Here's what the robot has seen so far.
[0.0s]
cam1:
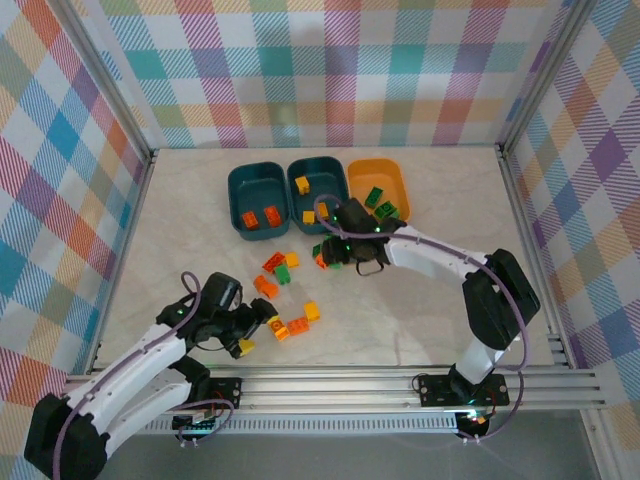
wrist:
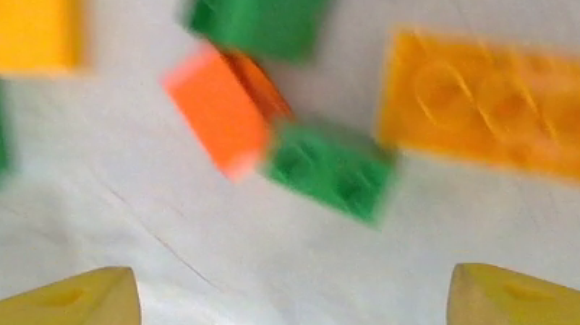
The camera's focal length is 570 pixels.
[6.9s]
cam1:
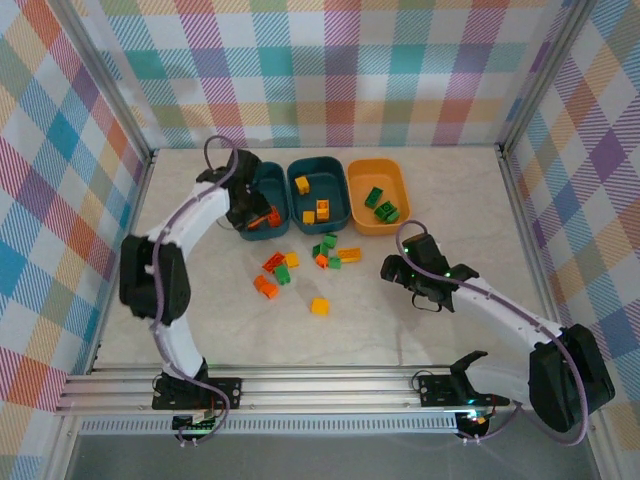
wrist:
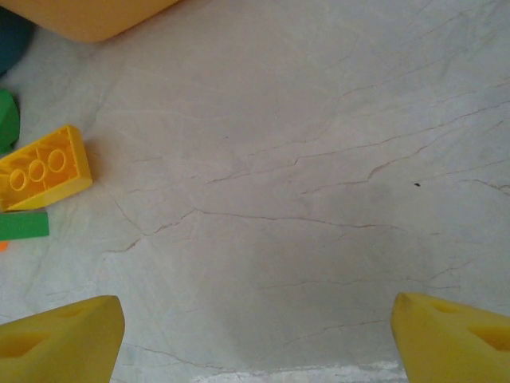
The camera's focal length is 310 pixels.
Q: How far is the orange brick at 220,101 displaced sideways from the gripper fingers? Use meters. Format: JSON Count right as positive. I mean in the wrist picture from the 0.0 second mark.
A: {"right_m": -0.019}
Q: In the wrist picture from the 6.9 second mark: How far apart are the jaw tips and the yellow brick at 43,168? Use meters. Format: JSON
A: {"answer_m": 0.159}
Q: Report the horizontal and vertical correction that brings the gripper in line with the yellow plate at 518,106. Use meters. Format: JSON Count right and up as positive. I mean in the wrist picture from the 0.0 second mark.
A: {"right_m": 0.058, "up_m": 0.003}
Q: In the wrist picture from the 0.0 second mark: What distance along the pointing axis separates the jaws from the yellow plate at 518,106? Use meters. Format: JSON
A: {"answer_m": 0.059}
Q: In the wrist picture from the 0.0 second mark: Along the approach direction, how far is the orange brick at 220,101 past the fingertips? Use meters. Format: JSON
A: {"answer_m": 0.068}
